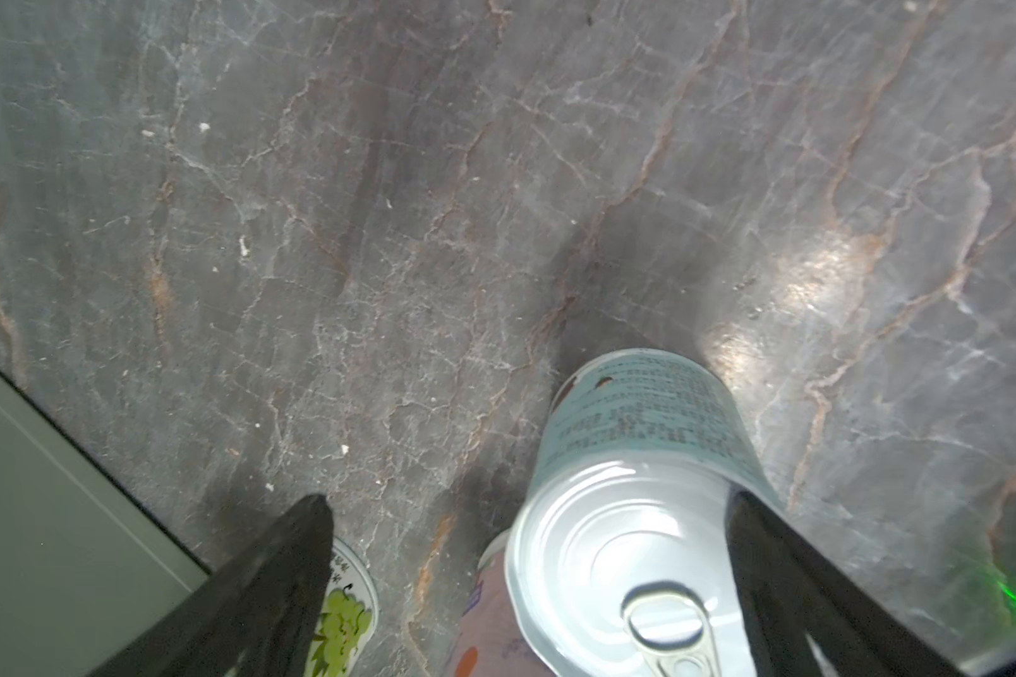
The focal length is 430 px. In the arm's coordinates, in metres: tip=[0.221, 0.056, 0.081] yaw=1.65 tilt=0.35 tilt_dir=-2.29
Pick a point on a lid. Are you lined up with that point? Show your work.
Lid: pixel (618, 533)
Going straight down, the gripper lands at: (537, 485)
Error right in the image ≈ 0.019 m
Error up in the image ≈ -0.009 m
Image right, in the arm's axes = (cos(yaw), sin(yaw)) = (cos(1.65), sin(1.65)) = (-0.079, 0.997)
Image up, in the arm's axes = (-sin(yaw), cos(yaw)) = (-0.997, -0.079)
Move = error right × image right + error up × image up = 0.019 × (-0.079, 0.997) + (-0.009) × (-0.997, -0.079) = (0.007, 0.020) m
New position = tip + move = (0.221, 0.056) + (0.007, 0.020) = (0.228, 0.076) m
Distance to move = √(0.007² + 0.020²) = 0.021 m
Lined up (within 0.02 m)? 0.021 ≥ 0.02, so no
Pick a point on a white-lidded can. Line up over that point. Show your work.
White-lidded can: pixel (622, 588)
Going straight down, the gripper lands at: (537, 485)
Error right in the image ≈ 0.021 m
Error up in the image ≈ -0.025 m
Image right, in the arm's axes = (cos(yaw), sin(yaw)) = (cos(1.65), sin(1.65)) = (-0.079, 0.997)
Image up, in the arm's axes = (-sin(yaw), cos(yaw)) = (-0.997, -0.079)
Move = error right × image right + error up × image up = 0.021 × (-0.079, 0.997) + (-0.025) × (-0.997, -0.079) = (0.023, 0.023) m
New position = tip + move = (0.221, 0.056) + (0.023, 0.023) = (0.244, 0.079) m
Distance to move = √(0.023² + 0.023²) = 0.033 m
Already lined up (within 0.02 m)? 0.033 ≥ 0.02, so no
